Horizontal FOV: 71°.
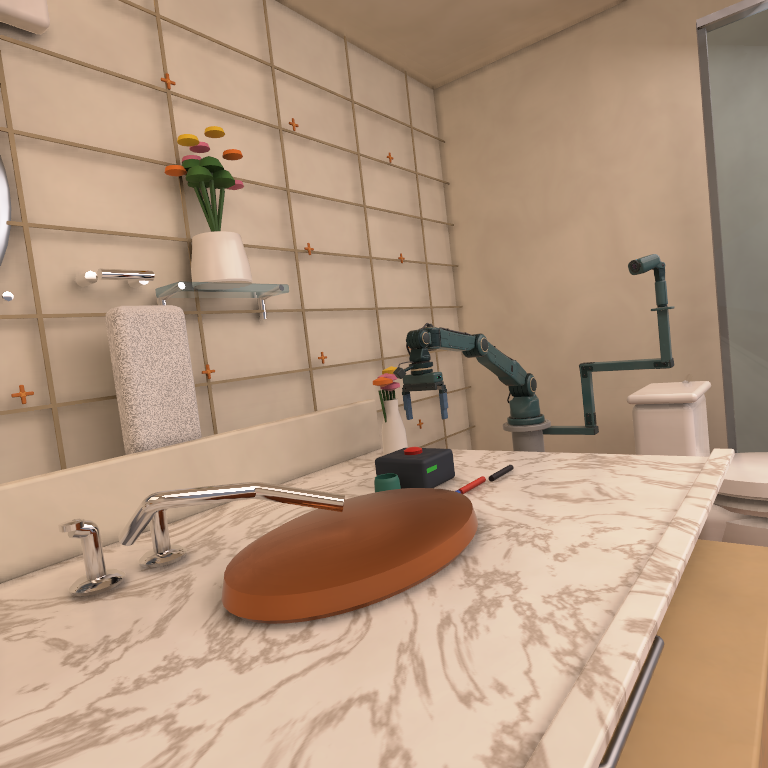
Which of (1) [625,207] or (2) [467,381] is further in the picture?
(2) [467,381]

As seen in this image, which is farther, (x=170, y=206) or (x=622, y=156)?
(x=622, y=156)

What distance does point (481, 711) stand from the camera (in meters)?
0.59

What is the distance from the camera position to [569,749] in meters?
0.49

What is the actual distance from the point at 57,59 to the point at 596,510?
6.143 feet

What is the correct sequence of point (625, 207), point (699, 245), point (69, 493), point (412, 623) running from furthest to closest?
1. point (625, 207)
2. point (699, 245)
3. point (69, 493)
4. point (412, 623)

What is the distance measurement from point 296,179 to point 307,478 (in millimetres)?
1251

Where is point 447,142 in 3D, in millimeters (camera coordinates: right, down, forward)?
(369, -1402, 3120)

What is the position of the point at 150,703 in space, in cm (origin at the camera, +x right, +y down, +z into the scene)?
(-29.1, 39.8, 66.9)

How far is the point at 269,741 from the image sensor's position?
57.8cm

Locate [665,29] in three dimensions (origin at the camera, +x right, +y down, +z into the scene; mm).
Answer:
(1257, -1583, 2400)

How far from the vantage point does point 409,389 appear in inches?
60.75

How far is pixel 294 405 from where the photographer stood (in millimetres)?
2166

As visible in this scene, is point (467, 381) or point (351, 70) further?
point (467, 381)

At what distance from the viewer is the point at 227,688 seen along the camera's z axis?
0.68m

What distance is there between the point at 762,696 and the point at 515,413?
123.1cm

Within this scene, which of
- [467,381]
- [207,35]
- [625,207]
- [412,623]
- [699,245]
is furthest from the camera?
[467,381]

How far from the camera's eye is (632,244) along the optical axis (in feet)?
8.50

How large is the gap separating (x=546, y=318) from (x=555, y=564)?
2152mm

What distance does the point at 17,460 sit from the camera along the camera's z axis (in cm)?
140.2

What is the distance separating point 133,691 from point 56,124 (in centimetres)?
152.1

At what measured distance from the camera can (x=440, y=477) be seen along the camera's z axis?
1.52 metres

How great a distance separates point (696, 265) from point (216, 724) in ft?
8.54
